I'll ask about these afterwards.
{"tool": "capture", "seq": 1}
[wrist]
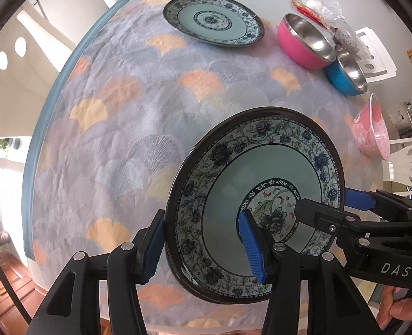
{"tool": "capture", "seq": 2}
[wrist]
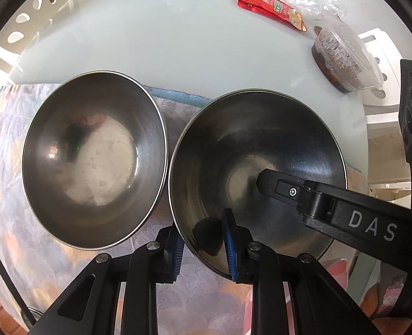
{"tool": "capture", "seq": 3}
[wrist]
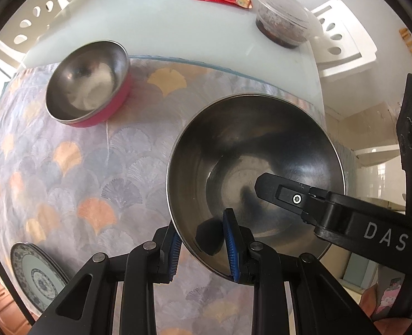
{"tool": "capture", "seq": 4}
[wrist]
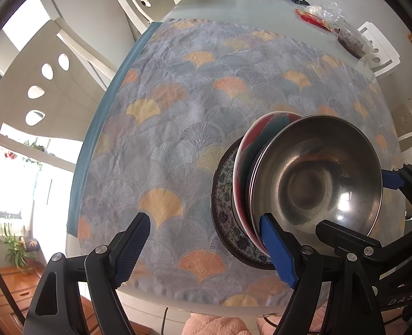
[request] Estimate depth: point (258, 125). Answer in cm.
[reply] 13.6
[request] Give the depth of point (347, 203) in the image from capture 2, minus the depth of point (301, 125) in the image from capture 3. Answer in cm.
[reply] -5.9
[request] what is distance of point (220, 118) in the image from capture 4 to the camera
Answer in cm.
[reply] 25.2
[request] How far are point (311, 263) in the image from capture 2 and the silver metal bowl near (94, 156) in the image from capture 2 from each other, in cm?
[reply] 18.7
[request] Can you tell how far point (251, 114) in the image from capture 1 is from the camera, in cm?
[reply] 11.9
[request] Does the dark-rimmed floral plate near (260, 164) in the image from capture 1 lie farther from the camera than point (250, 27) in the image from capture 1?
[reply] No
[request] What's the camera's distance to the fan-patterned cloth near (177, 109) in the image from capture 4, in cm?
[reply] 25.6
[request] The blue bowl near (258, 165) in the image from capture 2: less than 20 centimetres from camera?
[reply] Yes
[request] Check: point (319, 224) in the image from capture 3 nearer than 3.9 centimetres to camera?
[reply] No
